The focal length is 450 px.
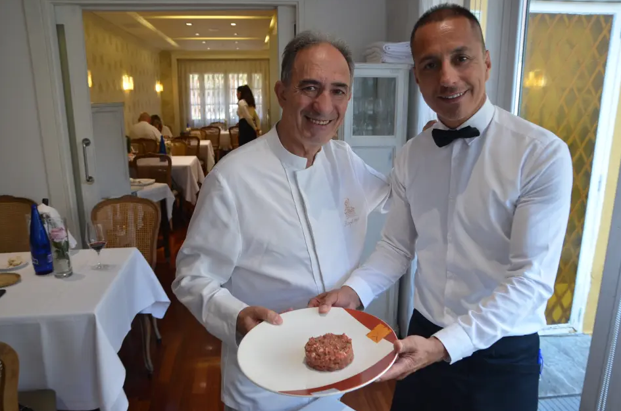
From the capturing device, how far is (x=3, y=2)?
302cm

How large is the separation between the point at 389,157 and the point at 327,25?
3.59 ft

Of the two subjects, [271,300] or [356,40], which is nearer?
[271,300]

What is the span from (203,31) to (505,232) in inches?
379

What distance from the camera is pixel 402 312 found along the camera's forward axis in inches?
112

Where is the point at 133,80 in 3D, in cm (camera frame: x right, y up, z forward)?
(-378, 268, 968)

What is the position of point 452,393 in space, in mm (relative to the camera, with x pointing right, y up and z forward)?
(379, -502, 1192)

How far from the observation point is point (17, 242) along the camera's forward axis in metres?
3.02

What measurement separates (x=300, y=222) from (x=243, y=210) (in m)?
0.16

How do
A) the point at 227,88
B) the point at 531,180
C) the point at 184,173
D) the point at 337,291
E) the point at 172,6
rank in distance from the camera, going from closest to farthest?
1. the point at 531,180
2. the point at 337,291
3. the point at 172,6
4. the point at 184,173
5. the point at 227,88

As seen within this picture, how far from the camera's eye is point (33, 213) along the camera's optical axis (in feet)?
6.76

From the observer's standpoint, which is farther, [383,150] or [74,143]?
[74,143]

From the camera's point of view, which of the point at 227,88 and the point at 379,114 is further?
the point at 227,88

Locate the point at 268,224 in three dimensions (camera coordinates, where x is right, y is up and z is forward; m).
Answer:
(-0.11, -0.05, 1.21)

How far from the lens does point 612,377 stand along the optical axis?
115cm

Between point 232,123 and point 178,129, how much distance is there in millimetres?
1655

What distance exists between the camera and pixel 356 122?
277 cm

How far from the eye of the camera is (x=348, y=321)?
1096mm

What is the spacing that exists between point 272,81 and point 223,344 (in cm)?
1065

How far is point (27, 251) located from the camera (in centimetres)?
291

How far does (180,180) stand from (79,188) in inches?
85.8

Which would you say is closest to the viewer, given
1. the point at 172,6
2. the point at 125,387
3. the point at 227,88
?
the point at 125,387

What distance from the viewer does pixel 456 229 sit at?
1131 millimetres
